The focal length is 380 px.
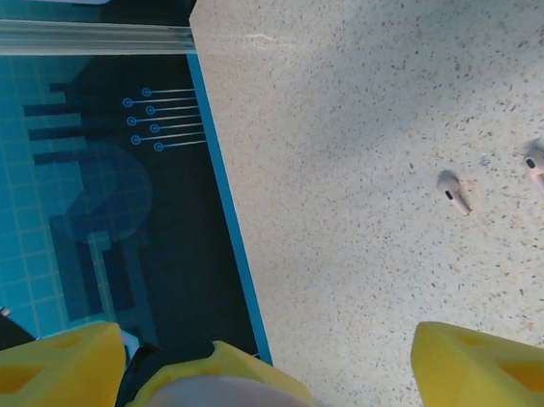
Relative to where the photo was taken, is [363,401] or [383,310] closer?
[383,310]

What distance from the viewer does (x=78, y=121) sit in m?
0.653

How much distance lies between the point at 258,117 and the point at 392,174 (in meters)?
0.253

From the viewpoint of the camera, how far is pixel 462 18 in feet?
0.877

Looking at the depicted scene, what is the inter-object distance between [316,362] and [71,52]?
659 mm

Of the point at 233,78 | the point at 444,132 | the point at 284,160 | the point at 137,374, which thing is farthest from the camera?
the point at 233,78

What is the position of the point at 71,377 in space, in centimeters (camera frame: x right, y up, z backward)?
(-3.8, -3.3, -7.0)

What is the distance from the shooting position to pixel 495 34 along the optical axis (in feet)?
0.823

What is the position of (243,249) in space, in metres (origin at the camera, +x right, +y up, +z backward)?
(-0.054, -0.084, -0.698)

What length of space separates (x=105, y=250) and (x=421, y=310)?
1.677ft

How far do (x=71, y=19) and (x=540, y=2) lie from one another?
0.679 m

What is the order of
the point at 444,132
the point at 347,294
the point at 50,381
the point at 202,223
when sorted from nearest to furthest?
1. the point at 50,381
2. the point at 444,132
3. the point at 347,294
4. the point at 202,223

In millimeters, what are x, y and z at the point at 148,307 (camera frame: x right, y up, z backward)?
(-216, -181, -652)

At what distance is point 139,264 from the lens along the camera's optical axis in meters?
0.658

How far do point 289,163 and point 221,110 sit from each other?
8.59 inches

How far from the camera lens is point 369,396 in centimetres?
43.5

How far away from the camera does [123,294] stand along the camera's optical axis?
0.638 metres

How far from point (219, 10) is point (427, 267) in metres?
0.494

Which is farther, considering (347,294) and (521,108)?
(347,294)

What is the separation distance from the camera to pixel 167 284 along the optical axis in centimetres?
67.4

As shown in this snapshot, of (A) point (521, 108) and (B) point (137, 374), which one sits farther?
(A) point (521, 108)

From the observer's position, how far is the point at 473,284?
0.297 m

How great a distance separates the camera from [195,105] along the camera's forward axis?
2.493ft
